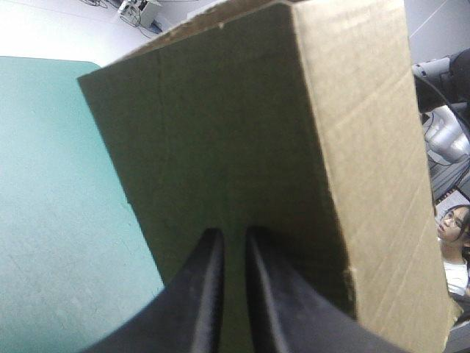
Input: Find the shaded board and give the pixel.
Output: (220, 132)
